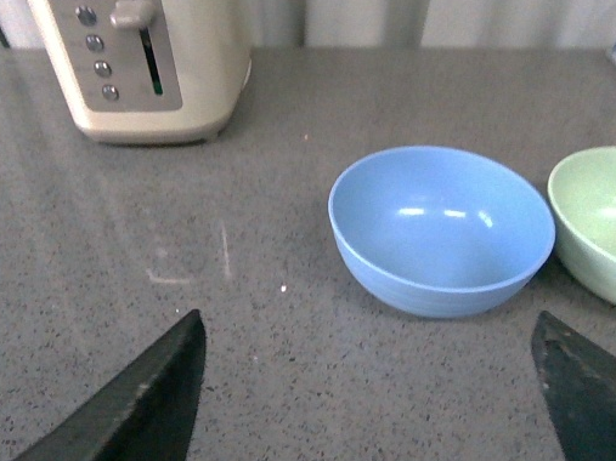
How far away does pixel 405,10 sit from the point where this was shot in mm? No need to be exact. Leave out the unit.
623
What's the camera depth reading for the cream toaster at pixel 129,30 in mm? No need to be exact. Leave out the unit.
368
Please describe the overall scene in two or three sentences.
A blue bowl rests on a dark, speckled countertop, with a pale green bowl partly visible beside it at the right edge. A cream-coloured appliance resembling a toaster, with a lever and a column of round buttons, stands at the upper left. Dark, blurred gripper fingers appear at the lower left and lower right.
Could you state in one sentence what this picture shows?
The picture shows a blue bowl, part of a pale green bowl and a cream toaster on a dark speckled counter, viewed from between two gripper fingers.
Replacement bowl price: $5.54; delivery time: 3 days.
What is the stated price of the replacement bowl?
The price is $5.54.
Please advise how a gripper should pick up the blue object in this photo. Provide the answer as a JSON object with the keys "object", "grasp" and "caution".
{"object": "blue bowl", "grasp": "Place one finger inside and one outside the rim, then close gently and lift straight up.", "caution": "Grip the rim on a side away from the neighbouring bowl to avoid bumping it."}
